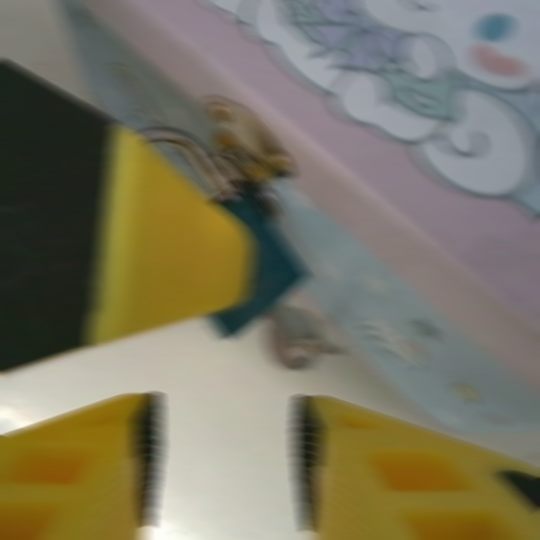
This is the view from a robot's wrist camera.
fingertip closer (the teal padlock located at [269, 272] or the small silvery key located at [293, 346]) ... The teal padlock.
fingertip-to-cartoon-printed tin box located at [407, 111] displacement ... Right 3.3 centimetres, then up 5.5 centimetres, then forward 2.2 centimetres.
